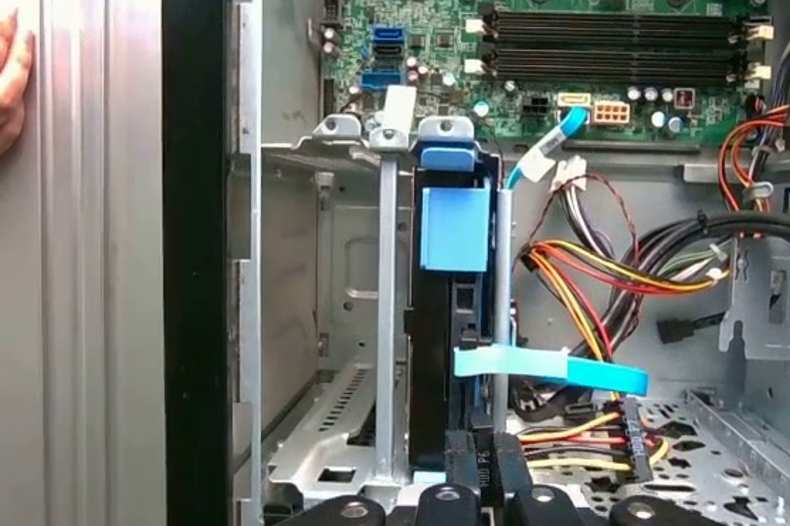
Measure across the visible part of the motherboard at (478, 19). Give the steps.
Real size ≈ 23.5 cm
Edge pixels: (322, 19), (765, 19)
Apparent size = 765 − 322 = 443 px
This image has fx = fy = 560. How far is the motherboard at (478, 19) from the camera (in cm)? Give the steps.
Depth = focal length × real size / apparent size = 560 × 23.5 / 443 = 29.7 cm
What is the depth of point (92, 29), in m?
0.331
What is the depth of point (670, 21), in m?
0.299
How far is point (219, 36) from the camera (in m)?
0.158
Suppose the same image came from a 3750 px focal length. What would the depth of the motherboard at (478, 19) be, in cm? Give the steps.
Depth = focal length × real size / apparent size = 3750 × 23.5 / 443 = 198.9 cm
